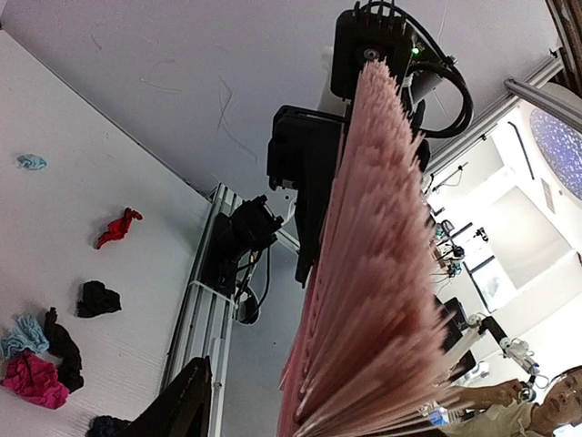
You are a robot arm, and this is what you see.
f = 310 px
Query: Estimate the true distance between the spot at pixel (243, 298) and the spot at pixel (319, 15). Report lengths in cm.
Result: 57.4 cm
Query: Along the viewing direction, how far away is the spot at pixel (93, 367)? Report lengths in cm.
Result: 30.4 cm
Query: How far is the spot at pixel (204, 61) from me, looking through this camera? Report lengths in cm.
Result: 57.0 cm
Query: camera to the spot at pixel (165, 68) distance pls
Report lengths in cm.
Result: 57.4 cm
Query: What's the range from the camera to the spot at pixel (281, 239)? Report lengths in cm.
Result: 83.7 cm
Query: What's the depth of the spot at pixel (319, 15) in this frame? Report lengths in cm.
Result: 52.1 cm
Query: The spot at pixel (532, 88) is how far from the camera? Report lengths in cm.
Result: 49.2 cm
